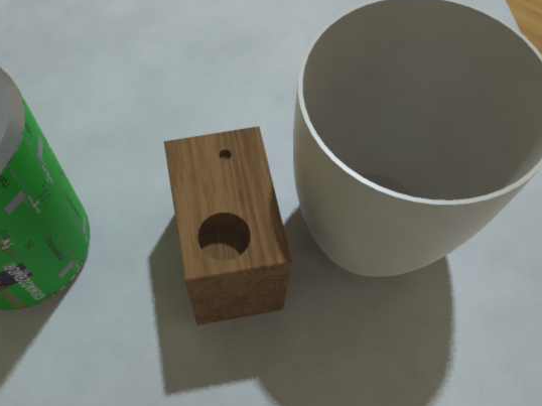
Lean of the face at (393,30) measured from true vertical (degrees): 1
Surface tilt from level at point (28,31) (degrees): 0
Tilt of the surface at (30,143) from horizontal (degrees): 90
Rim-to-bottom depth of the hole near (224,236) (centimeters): 1.5
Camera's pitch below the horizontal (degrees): 63
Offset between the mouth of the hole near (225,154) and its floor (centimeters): 0.4
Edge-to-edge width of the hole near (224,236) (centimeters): 2.2
